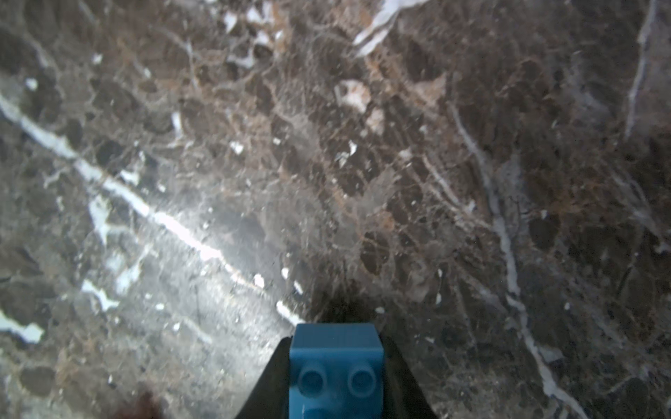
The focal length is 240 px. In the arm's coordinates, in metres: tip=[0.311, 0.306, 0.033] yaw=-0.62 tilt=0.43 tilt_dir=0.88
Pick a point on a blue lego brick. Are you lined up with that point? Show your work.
Blue lego brick: at (335, 369)
Going straight down, the gripper lands at: (333, 349)
Offset right in the picture ~ 0.000 m
Offset up in the picture ~ 0.004 m
Picture right, in the arm's axes = (cos(yaw), sin(yaw)) = (cos(-0.62), sin(-0.62)) = (0.814, -0.581)
Picture up, in the arm's axes = (-sin(yaw), cos(yaw)) = (0.581, 0.814)
Move = offset right * picture right + offset up * picture up = 0.000 * (0.814, -0.581) + 0.004 * (0.581, 0.814) = (0.002, 0.003) m
New position = tip + move = (0.311, 0.306) + (0.002, 0.003) = (0.313, 0.309) m
Distance to move = sqrt(0.002**2 + 0.003**2) = 0.004 m
Lined up (within 0.02 m)? 0.004 < 0.02, so yes
